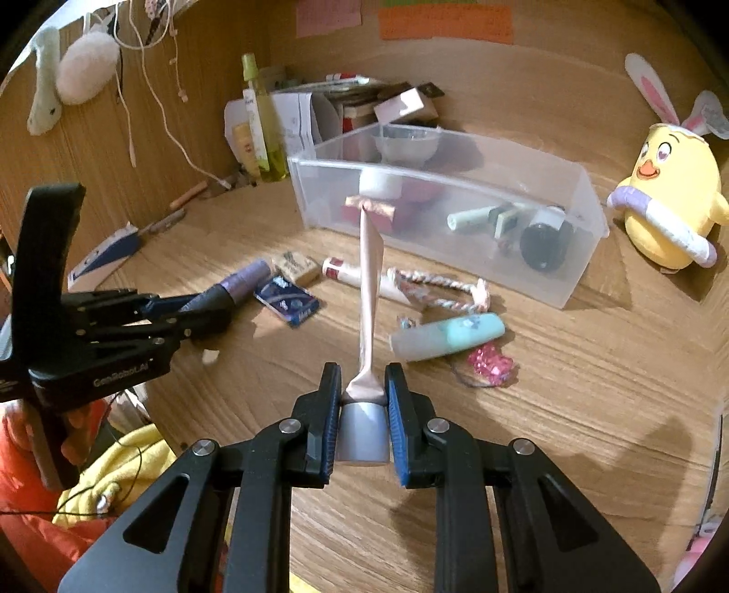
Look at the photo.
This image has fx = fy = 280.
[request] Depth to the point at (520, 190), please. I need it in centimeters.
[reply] About 26.4 centimeters.
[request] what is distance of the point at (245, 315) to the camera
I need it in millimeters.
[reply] That's 204 millimeters.
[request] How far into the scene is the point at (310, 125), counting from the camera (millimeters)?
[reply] I'd say 312 millimeters.
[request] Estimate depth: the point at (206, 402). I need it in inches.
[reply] That's 6.0 inches.
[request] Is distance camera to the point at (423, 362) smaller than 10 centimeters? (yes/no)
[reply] no
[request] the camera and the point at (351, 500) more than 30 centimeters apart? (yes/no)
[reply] no
